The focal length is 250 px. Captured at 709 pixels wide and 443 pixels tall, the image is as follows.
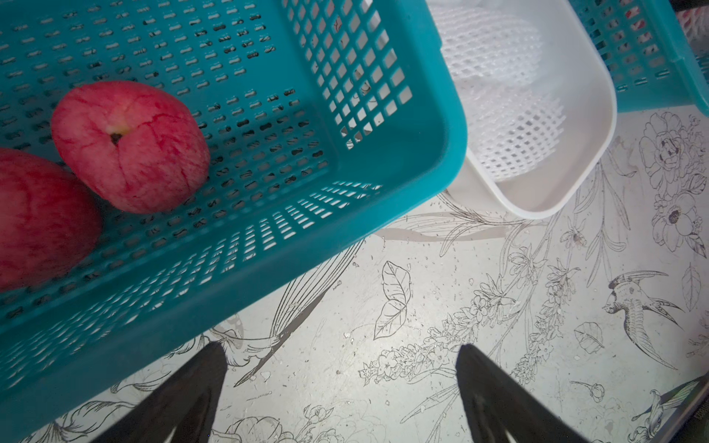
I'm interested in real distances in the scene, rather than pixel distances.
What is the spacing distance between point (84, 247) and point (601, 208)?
493 mm

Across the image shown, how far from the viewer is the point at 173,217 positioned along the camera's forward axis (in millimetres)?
186

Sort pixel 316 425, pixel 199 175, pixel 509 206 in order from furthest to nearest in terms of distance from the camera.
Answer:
pixel 316 425
pixel 509 206
pixel 199 175

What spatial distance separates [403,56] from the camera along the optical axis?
13.3 centimetres

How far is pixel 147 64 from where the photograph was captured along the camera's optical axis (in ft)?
0.610

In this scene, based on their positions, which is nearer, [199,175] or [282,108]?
[199,175]

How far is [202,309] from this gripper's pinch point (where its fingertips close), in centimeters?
5.7

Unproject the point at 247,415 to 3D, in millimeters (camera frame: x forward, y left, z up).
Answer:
(193, 73, -145)

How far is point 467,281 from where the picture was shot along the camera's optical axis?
9.74 inches

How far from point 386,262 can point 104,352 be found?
0.187 meters

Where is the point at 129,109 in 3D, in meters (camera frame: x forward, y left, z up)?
(0.125, 0.107, 0.051)

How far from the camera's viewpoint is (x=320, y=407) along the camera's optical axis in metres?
0.206

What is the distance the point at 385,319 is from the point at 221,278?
0.165 metres

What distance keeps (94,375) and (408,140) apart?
0.170 metres

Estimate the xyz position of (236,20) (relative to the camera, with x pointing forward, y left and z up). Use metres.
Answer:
(0.203, 0.086, 0.151)

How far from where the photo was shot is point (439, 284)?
240 mm

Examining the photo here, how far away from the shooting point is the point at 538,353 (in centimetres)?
26.4

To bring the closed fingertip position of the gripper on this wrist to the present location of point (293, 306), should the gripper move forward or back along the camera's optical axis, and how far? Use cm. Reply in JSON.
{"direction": "forward", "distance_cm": 11.0}

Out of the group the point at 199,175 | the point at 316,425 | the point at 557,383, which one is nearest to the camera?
the point at 199,175

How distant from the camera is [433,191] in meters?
0.123

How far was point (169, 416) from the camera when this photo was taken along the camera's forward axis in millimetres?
66

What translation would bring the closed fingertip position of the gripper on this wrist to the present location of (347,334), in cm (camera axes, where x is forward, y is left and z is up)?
(12.0, -0.4, -4.5)

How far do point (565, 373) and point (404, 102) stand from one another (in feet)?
1.087

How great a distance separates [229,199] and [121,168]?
0.243 ft

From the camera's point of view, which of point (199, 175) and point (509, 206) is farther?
point (509, 206)

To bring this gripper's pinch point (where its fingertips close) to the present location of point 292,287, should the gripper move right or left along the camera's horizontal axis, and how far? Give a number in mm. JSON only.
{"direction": "left", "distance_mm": 42}

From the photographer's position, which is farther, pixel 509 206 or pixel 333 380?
pixel 333 380
